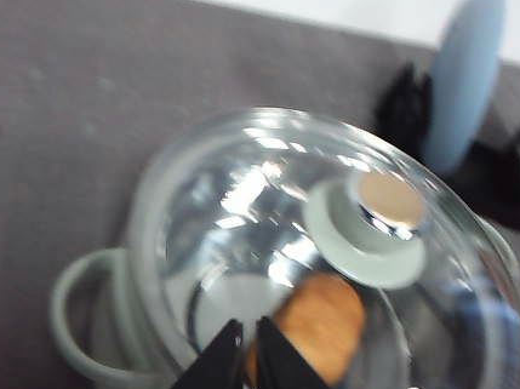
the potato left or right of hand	right
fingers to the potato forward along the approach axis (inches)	6.8
